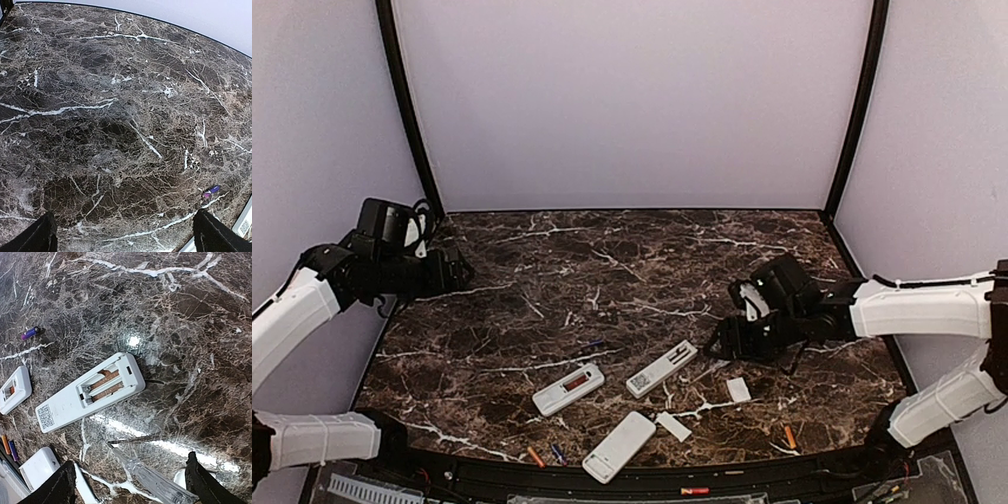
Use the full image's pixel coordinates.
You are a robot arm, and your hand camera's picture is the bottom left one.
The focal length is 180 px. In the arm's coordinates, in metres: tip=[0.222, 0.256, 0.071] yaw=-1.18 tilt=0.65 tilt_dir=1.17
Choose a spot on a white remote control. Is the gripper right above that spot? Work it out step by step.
White remote control: at (66, 401)
Going straight down, the gripper lands at: (164, 437)
Error right in the image: about -0.098 m
Error up in the image: about 0.028 m
Image right, in the arm's axes = (cos(yaw), sin(yaw)) = (cos(-1.18), sin(-1.18)) = (0.381, -0.925)
Image up, in the arm's axes = (-sin(yaw), cos(yaw)) = (0.925, 0.381)
Move = error right * image right + error up * image up = -0.098 * (0.381, -0.925) + 0.028 * (0.925, 0.381) = (-0.011, 0.101) m
Target = tip + move = (0.222, 0.256) + (-0.011, 0.101) = (0.211, 0.357) m
Length of the move = sqrt((-0.011)^2 + 0.101^2) = 0.102 m
Lined up (within 0.02 m)? 0.102 >= 0.02, so no
